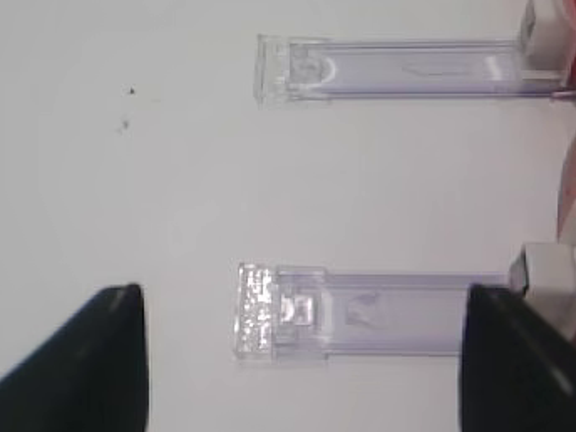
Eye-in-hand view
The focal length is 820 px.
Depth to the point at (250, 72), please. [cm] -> 39.8 cm.
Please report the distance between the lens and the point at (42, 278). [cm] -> 35.2 cm.
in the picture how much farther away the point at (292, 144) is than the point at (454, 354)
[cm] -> 5.4 cm.
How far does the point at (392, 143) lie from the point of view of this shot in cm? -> 37.1 cm.
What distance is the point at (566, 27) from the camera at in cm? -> 34.4 cm.
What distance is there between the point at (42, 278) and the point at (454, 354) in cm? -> 17.2 cm.
